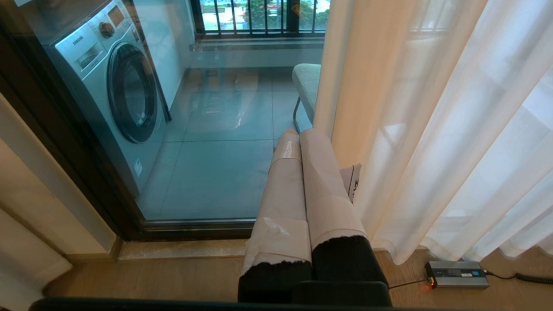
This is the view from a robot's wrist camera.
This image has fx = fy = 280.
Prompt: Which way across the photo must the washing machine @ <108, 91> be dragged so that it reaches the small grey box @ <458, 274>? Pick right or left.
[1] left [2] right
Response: [2]

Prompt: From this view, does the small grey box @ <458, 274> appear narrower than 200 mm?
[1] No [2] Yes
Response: [2]

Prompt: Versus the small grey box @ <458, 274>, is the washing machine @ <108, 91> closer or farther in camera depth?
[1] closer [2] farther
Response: [1]

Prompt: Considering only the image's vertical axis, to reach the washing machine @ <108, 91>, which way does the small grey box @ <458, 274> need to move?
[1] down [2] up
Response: [2]

